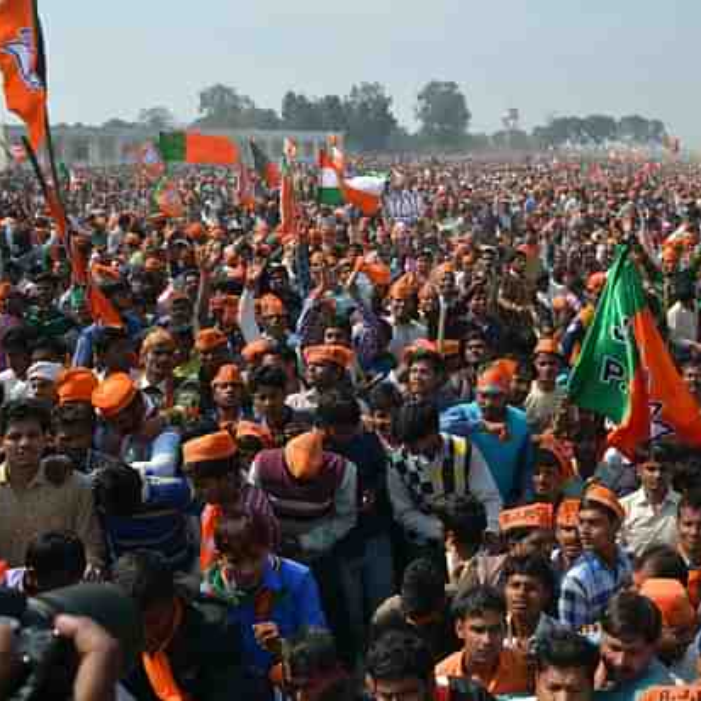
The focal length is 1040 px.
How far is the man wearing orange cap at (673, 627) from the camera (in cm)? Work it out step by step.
Opposite edges: (648, 578), (677, 666)
True span ≈ 32.4 cm
Span in the image = √((677 - 648)² + (666 - 578)²) = 93 px
Depth = focal length · true span / span in the image = 1040 · 32.4 / 93 = 362.3 cm
